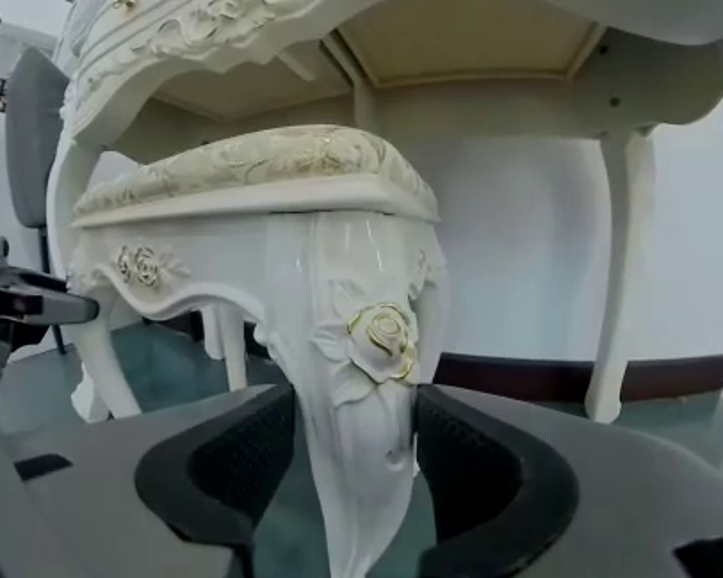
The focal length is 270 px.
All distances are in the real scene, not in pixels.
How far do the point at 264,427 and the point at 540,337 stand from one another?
1.917ft

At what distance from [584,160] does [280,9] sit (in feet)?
1.816

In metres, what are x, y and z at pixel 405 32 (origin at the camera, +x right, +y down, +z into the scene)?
(0.055, -0.311, 0.240)

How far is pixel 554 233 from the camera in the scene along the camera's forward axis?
445 millimetres

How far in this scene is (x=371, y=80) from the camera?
0.359 meters

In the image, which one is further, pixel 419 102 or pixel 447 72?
pixel 419 102

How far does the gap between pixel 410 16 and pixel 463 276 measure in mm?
447

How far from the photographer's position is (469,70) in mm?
316

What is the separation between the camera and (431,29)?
23.0 centimetres

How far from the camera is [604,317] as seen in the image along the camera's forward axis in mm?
394

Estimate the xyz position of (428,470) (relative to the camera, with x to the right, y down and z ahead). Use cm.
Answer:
(2.5, 6.8, 9.2)

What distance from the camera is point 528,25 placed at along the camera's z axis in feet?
0.641

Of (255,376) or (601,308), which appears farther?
(255,376)

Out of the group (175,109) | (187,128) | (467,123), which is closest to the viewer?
(467,123)

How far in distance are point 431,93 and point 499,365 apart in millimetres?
549

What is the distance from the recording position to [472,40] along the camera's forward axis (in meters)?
0.242

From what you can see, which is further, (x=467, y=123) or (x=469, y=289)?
(x=469, y=289)

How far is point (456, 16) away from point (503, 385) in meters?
0.647

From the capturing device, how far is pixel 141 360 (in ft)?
2.246

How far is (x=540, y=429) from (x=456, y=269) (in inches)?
19.42

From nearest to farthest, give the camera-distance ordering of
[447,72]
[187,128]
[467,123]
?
[447,72]
[467,123]
[187,128]

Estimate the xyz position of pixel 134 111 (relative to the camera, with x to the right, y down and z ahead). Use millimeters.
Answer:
(-278, -206, 223)

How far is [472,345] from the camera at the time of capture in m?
0.555
